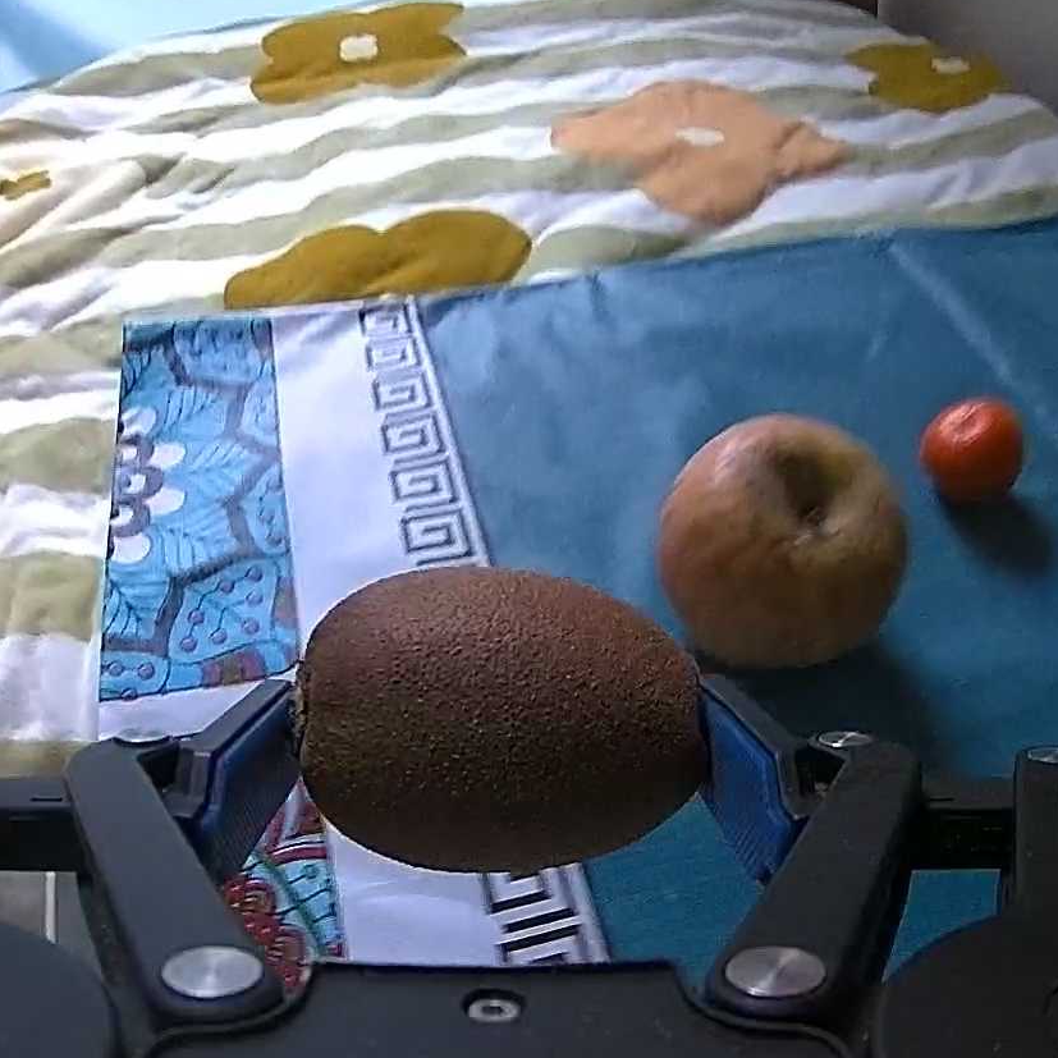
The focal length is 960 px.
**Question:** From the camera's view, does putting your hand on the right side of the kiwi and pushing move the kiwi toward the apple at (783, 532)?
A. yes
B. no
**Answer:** B

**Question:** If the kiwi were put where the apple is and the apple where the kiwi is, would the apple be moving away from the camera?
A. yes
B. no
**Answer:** B

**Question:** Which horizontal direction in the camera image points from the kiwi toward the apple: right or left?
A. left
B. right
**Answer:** B

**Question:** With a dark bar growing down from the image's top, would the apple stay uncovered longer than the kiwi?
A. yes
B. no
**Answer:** B

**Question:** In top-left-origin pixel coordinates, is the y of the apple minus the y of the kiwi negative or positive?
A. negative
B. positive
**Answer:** A

